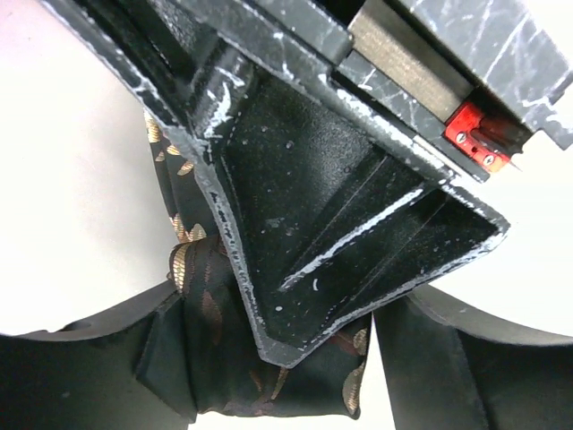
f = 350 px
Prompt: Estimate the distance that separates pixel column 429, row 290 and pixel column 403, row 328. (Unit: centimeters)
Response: 1.3 centimeters

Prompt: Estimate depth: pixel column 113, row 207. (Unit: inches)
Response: 5.8 inches

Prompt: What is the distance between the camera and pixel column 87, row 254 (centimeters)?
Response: 14.9 centimeters

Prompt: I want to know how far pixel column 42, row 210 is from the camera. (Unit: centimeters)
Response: 14.5 centimeters

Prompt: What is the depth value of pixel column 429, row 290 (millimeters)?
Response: 99 millimeters

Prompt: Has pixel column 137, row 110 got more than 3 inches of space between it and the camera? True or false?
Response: true

